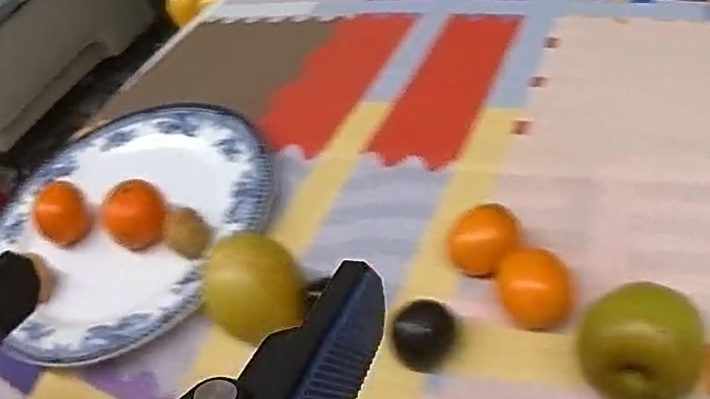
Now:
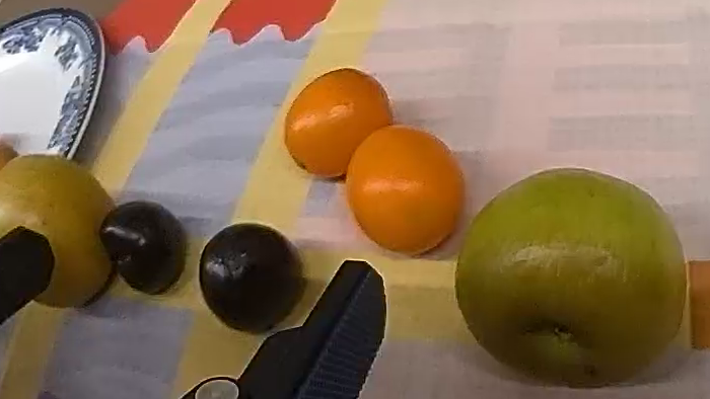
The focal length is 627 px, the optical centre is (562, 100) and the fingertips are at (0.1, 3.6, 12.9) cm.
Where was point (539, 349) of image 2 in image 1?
[622, 383]
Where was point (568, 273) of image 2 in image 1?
[642, 337]
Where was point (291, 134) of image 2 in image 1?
[453, 244]
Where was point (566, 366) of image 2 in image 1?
[638, 393]
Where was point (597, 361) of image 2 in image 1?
[657, 389]
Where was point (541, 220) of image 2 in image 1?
[625, 308]
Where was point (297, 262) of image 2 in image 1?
[460, 329]
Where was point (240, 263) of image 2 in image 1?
[430, 327]
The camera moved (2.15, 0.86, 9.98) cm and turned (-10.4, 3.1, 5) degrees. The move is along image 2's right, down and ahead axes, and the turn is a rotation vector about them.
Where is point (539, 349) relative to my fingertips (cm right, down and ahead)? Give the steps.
In image 1: (622, 383)
Lens distortion: too large to triangulate
Estimated depth ≈ 11.8 cm
Right of the camera ≈ -0.5 cm
Down from the camera ≈ 5.0 cm
Offset = (right, down, depth) − fingertips = (-0.5, 5.0, 11.8) − (0.1, 3.6, 12.9) = (-0.6, 1.4, -1.1) cm
Between the fingers? yes
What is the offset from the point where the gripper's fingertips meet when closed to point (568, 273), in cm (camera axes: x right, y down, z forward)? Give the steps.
In image 1: (642, 337)
Lens distortion: too large to triangulate
Estimated depth ≈ 11.2 cm
Right of the camera = (x − centre x) × depth / focal length = (568 − 562) × 11.2 / 627 = 0.1 cm
Down from the camera = (y − centre y) × depth / focal length = (273 − 100) × 11.2 / 627 = 3.1 cm
Offset = (right, down, depth) − fingertips = (0.1, 3.1, 11.2) − (0.1, 3.6, 12.9) = (0.0, -0.5, -1.7) cm
Between the fingers? yes
